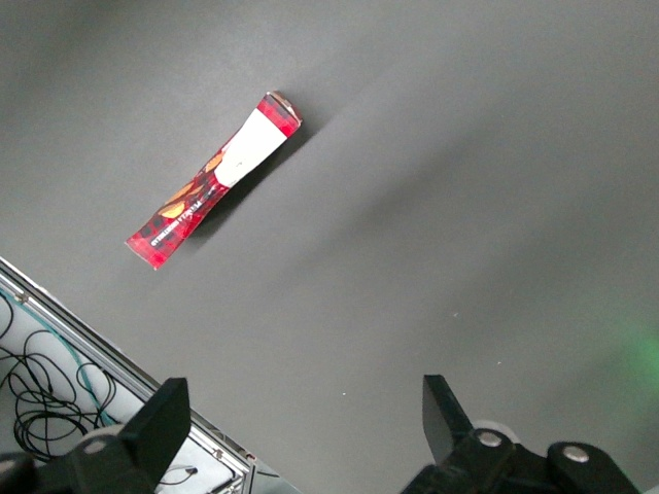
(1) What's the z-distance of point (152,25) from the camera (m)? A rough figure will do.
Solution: 0.42 m
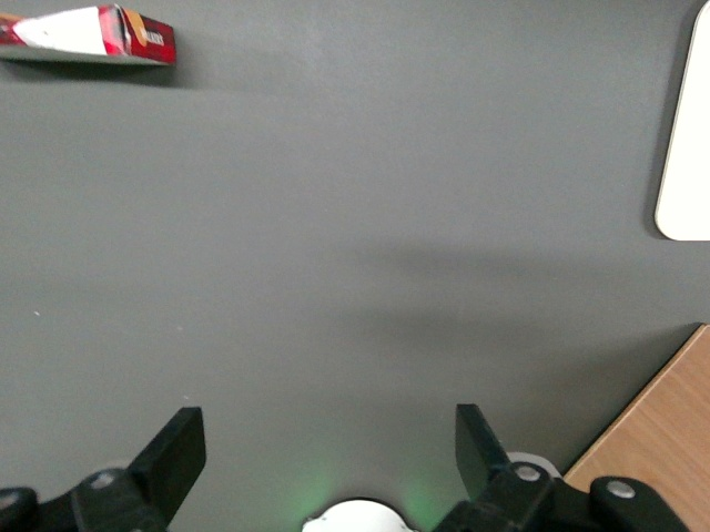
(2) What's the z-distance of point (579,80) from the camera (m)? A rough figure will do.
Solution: 0.47 m
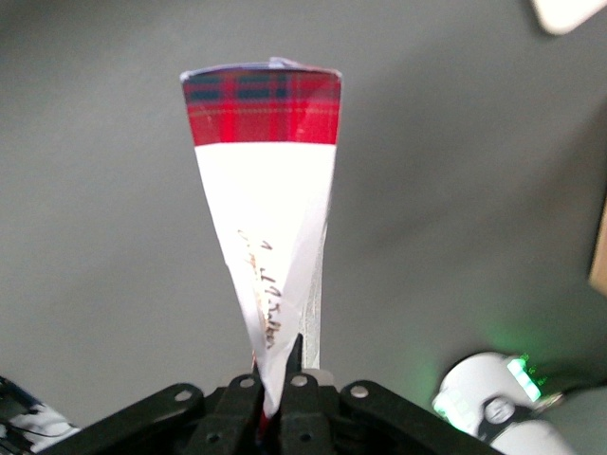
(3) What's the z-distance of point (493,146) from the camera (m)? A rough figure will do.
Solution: 0.55 m
